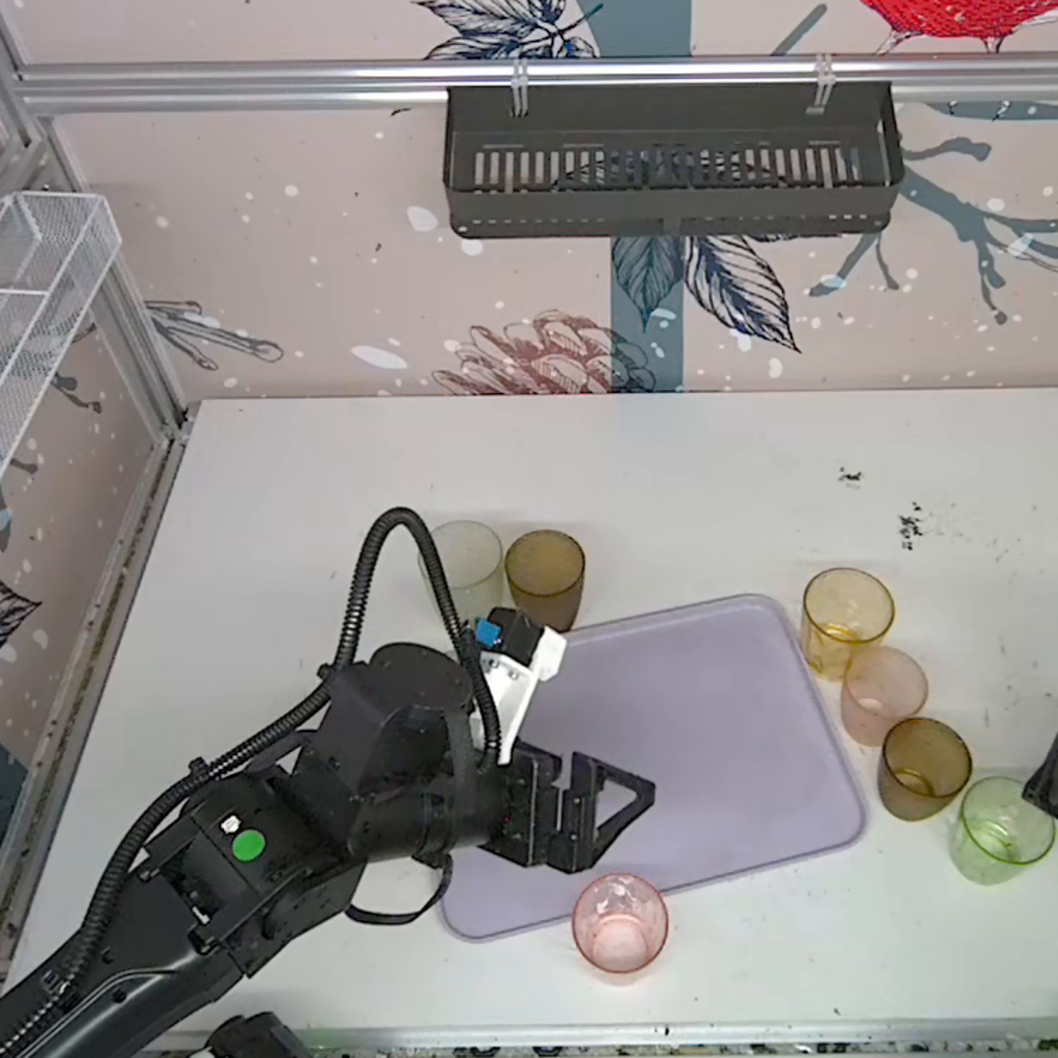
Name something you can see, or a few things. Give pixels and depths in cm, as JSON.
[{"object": "pink clear glass", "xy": [620, 927], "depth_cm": 83.8}, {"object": "brown textured short glass", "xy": [924, 762], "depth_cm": 89.4}]
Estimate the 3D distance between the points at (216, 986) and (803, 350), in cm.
94.7
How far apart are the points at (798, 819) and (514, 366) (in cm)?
61.8
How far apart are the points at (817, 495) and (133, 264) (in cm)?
79.1
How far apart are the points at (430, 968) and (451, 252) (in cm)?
70.9
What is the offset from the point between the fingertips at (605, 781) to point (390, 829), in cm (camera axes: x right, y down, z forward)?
-11.7, -1.3, -13.9
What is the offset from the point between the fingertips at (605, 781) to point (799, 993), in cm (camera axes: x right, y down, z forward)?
15.3, 19.9, 11.0
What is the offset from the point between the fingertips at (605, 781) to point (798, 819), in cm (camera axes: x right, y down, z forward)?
16.9, 9.0, 19.9
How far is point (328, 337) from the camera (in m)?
1.206
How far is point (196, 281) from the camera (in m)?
1.133
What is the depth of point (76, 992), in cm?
44.9
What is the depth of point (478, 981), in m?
0.832
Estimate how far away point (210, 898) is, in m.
0.494
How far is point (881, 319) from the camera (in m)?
1.187
